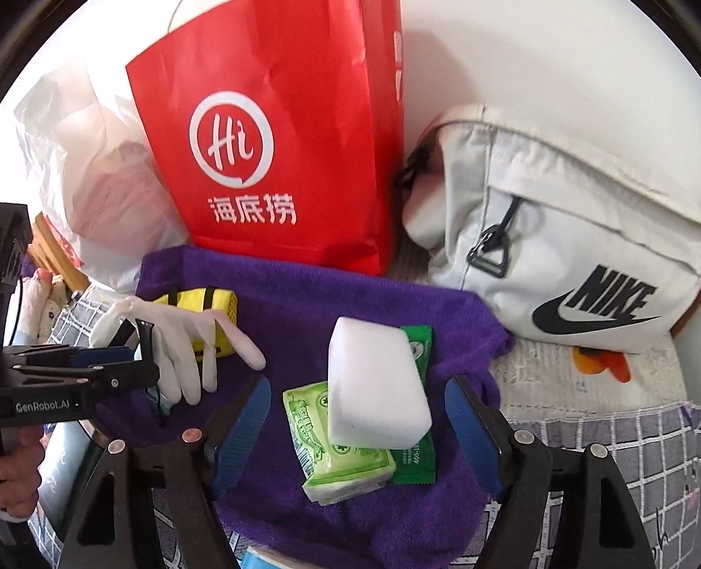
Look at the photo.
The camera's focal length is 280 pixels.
> Which of the spot at (x=206, y=495) or the spot at (x=557, y=244) is the shorter distance from the camera? Answer in a sentence.
That's the spot at (x=206, y=495).
> What's the z-distance of the spot at (x=545, y=154) from the camera? Use meters. Answer in a sentence.
I'd estimate 0.142 m.
> i need the depth for the spot at (x=541, y=425)
Use meters. Tell me briefly.
Looks like 0.159 m.
> What distance separates the spot at (x=345, y=501) from the camera? Use meters. Tell me briefly.
0.138 m.
> The spot at (x=429, y=326) — depth? Use meters. Answer in a sentence.
It's roughly 0.220 m from the lens.
> Depth reading at the spot at (x=265, y=208)? Use meters. Tell me briefly.
Roughly 0.228 m from the viewpoint.
